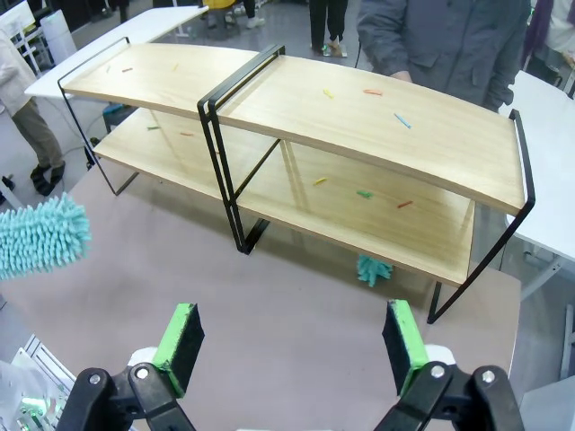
Along the camera's viewing axis, the shelves near (359, 118) is 388mm out.
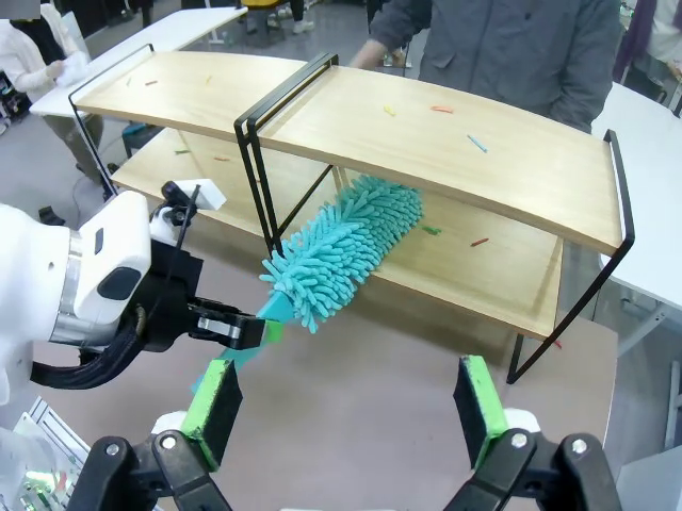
Along the camera's viewing axis, the shelves near (352, 118) is 414mm out.
